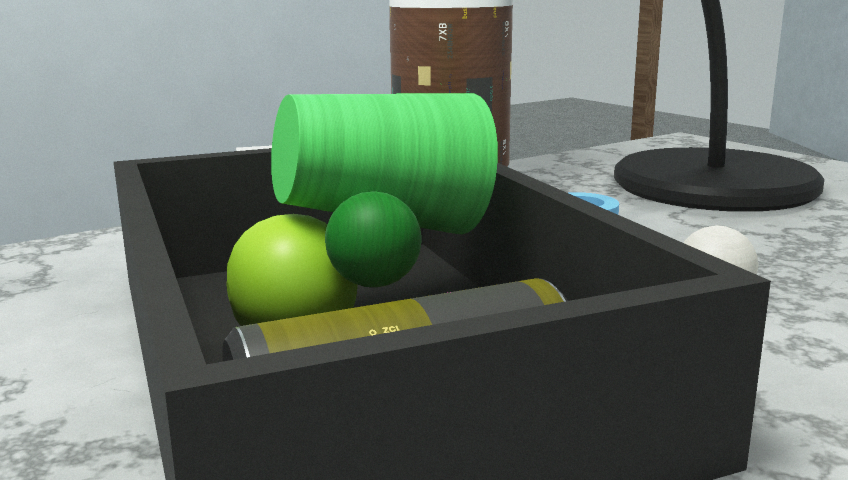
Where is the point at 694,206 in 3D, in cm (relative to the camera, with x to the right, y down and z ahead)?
(21.1, -2.6, 63.9)

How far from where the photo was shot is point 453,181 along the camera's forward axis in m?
0.381

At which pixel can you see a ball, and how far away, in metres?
[373,239], 0.345 metres

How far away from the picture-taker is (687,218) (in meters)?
0.616

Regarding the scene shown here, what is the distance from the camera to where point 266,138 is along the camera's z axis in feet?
3.358

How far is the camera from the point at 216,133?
0.985 metres

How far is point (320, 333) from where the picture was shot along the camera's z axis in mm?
292

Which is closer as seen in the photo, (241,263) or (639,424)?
(639,424)

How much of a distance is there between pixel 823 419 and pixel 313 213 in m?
0.309

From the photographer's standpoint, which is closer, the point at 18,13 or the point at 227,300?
the point at 227,300

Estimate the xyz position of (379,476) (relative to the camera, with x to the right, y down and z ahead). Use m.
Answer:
(-0.013, 0.070, 0.242)

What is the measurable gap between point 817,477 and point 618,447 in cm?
8.3

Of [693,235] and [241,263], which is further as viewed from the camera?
[693,235]

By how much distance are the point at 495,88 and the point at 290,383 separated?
0.389 metres

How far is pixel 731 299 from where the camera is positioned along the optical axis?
0.907ft

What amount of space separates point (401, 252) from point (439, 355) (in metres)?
0.116

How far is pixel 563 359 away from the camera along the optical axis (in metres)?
0.256

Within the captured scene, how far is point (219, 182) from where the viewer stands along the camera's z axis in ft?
1.604
